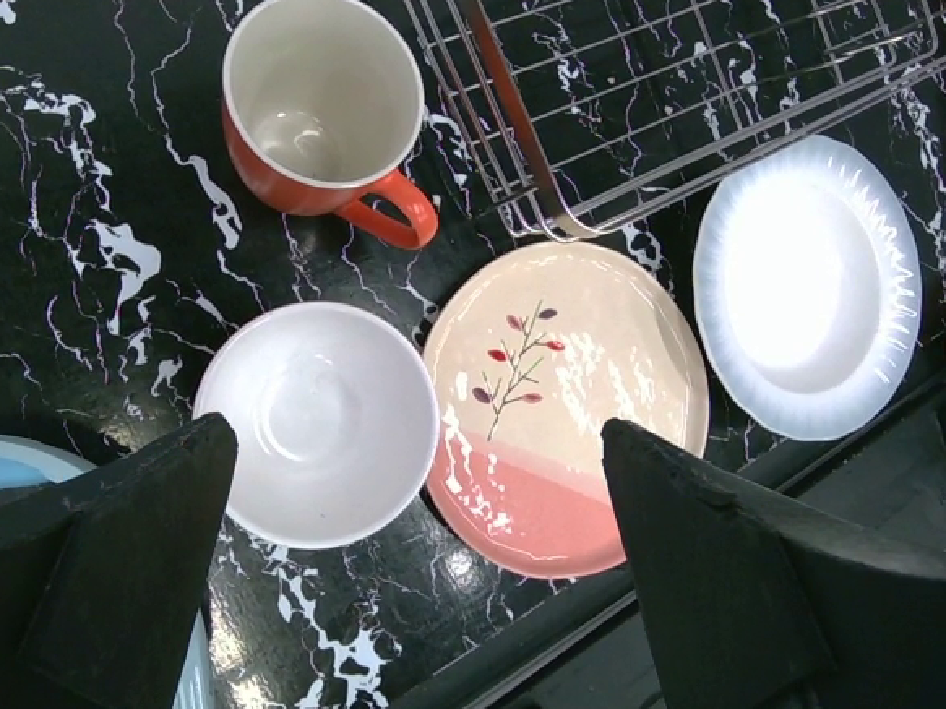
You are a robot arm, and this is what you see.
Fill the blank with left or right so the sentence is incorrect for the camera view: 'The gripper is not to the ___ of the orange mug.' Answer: Right
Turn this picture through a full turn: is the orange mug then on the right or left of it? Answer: Left
